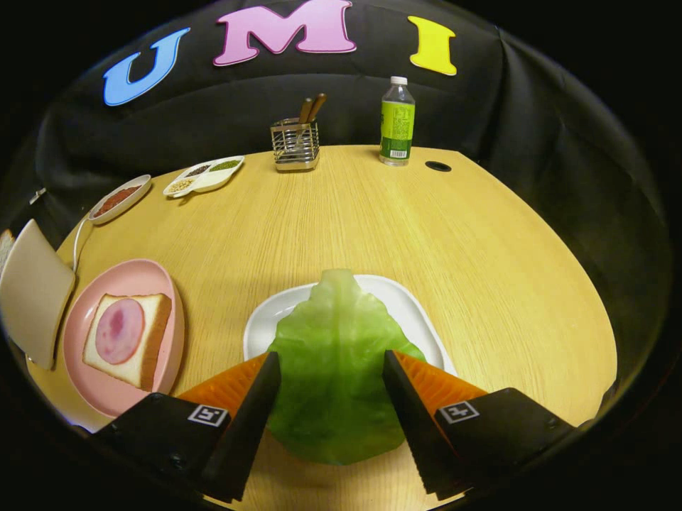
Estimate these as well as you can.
Q: Range to the surface at x=331, y=390? I need it in cm. No need to be exact.
A: Approx. 12 centimeters.
Q: By how much does the camera's distance to the surface at x=209, y=260 exceed its distance to the surface at x=150, y=306? I need it in cm. No need to be exact.
A: Approx. 8 centimeters.
Q: For this photo, is the surface at x=268, y=111 or the surface at x=281, y=376 closer to the camera?
A: The surface at x=281, y=376.
